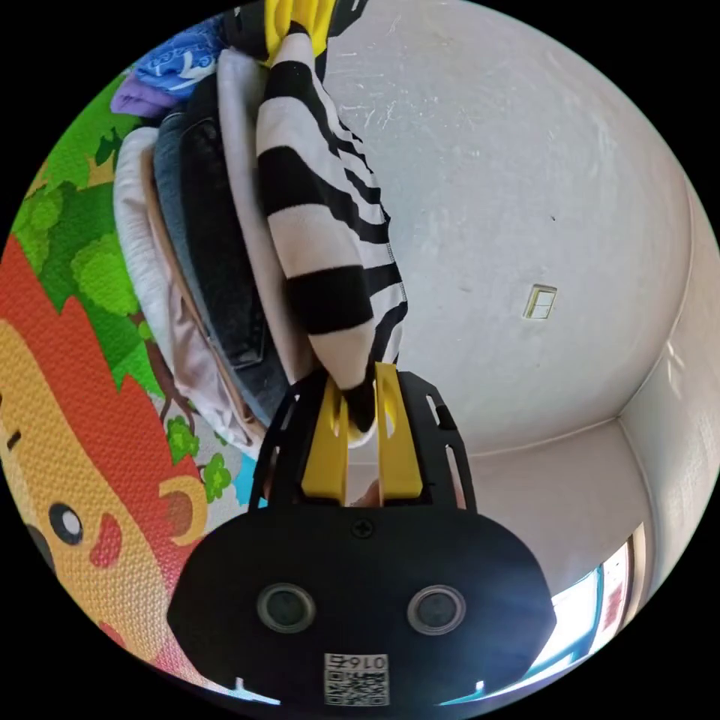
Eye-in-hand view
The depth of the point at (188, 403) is 32.5 centimetres.
